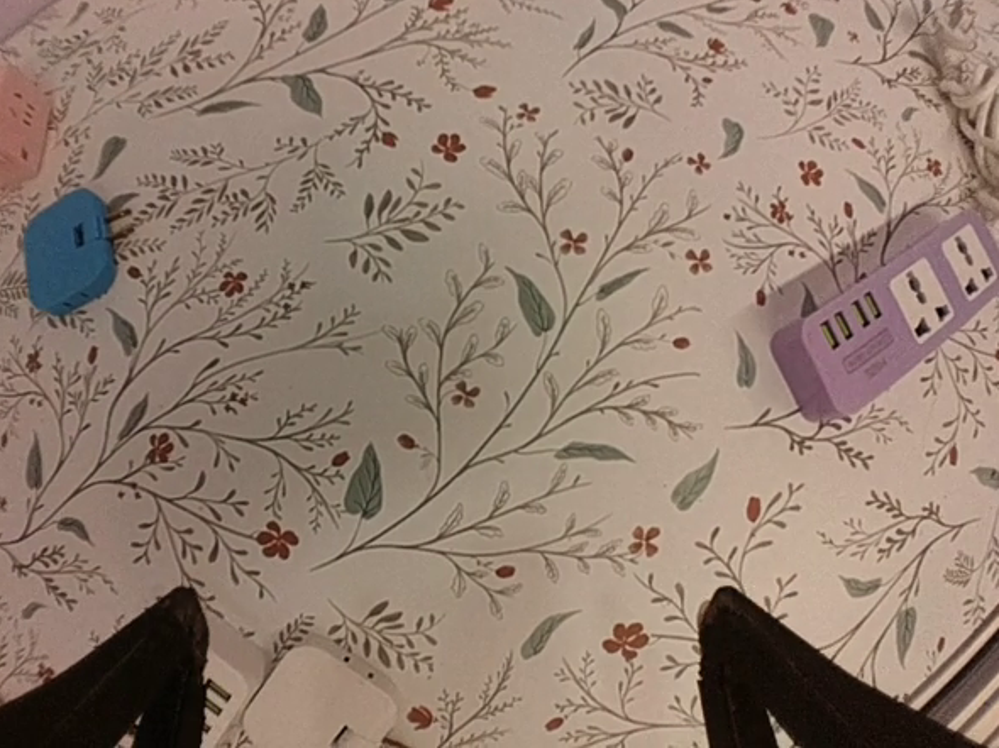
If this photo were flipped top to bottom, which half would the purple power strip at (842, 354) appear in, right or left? right
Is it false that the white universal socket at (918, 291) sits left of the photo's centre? yes
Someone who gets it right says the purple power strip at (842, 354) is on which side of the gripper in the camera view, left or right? right
